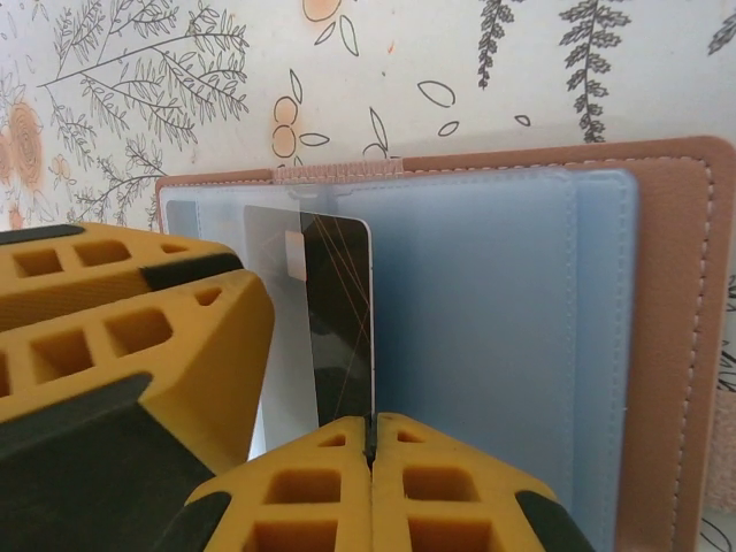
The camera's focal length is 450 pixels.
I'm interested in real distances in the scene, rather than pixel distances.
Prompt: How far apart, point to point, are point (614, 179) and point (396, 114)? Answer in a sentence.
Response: I'd say 5.0 centimetres.

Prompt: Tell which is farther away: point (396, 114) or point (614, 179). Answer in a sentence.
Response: The farther one is point (396, 114).

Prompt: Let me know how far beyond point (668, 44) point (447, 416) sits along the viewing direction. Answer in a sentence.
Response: It's 2.6 centimetres farther away.

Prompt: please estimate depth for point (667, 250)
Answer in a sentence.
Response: I'd estimate 7.7 centimetres.

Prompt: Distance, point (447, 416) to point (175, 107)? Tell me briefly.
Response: Best guess: 13.4 centimetres.

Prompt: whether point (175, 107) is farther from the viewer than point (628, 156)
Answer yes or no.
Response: Yes

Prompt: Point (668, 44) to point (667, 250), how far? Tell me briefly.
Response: Approximately 3.3 centimetres.

